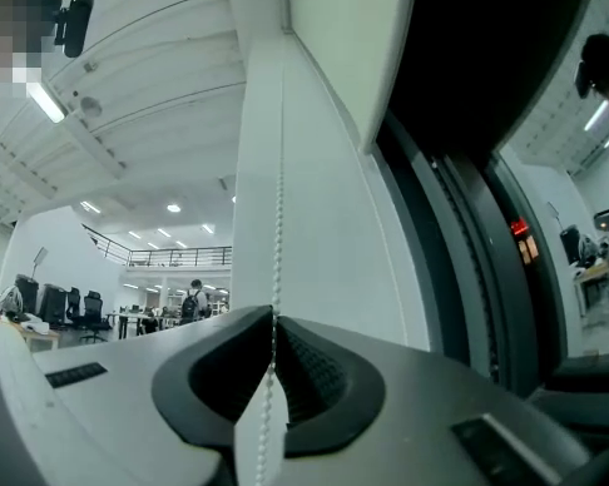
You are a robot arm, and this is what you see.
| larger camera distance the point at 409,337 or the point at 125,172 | point at 125,172 |
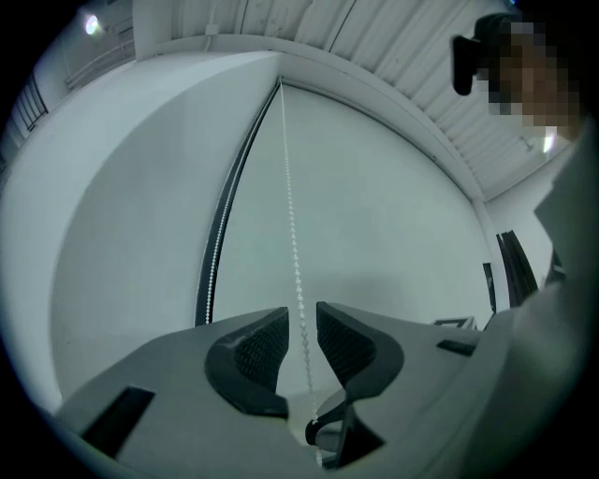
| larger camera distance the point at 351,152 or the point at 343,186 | point at 351,152 |
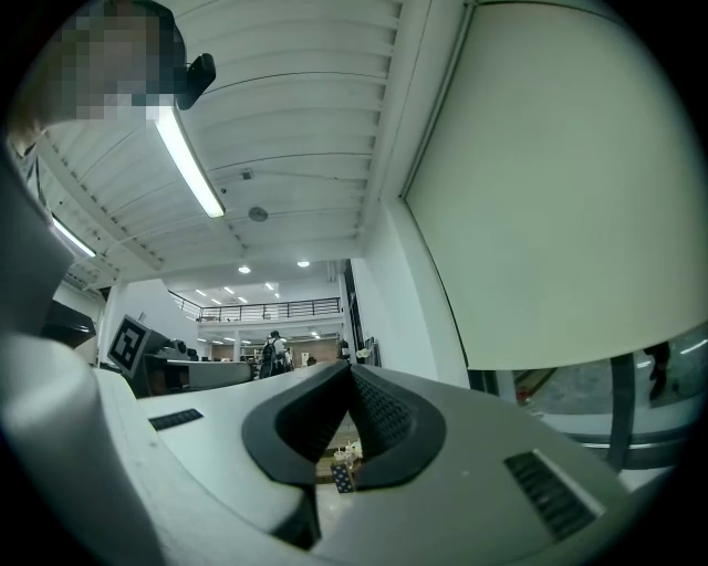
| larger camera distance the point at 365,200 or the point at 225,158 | point at 365,200 |
